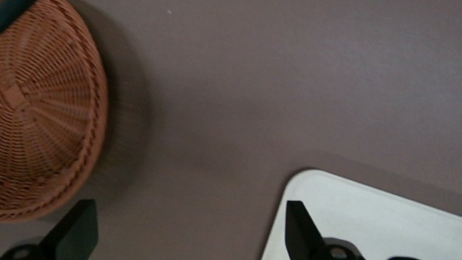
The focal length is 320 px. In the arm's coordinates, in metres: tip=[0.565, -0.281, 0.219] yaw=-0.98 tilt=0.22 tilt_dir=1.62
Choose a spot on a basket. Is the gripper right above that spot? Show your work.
Basket: at (24, 97)
Spot straight below the gripper: (241, 136)
Gap right in the image ≈ -0.271 m
Gap up in the image ≈ 0.047 m
Image right, in the arm's axes = (cos(yaw), sin(yaw)) = (cos(-0.98), sin(-0.98)) = (0.557, -0.830)
Image up, in the arm's axes = (-sin(yaw), cos(yaw)) = (0.830, 0.557)
Move = gap right × image right + gap up × image up = -0.271 × (0.557, -0.830) + 0.047 × (0.830, 0.557) = (-0.112, 0.251) m
Target = tip + move = (0.565, -0.281) + (-0.112, 0.251) = (0.453, -0.030) m
Length of the move = √((-0.112)² + 0.251²) = 0.275 m
Lined up (within 0.02 m)? 0.275 ≥ 0.02, so no
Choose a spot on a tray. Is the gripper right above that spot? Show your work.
Tray: at (382, 222)
Spot straight below the gripper: (241, 136)
Gap right in the image ≈ 0.154 m
Gap up in the image ≈ -0.092 m
Image right, in the arm's axes = (cos(yaw), sin(yaw)) = (cos(-0.98), sin(-0.98)) = (0.557, -0.830)
Image up, in the arm's axes = (-sin(yaw), cos(yaw)) = (0.830, 0.557)
Move = gap right × image right + gap up × image up = 0.154 × (0.557, -0.830) + (-0.092) × (0.830, 0.557) = (0.009, -0.179) m
Target = tip + move = (0.565, -0.281) + (0.009, -0.179) = (0.574, -0.460) m
Length of the move = √(0.009² + (-0.179)²) = 0.179 m
Lined up (within 0.02 m)? 0.179 ≥ 0.02, so no
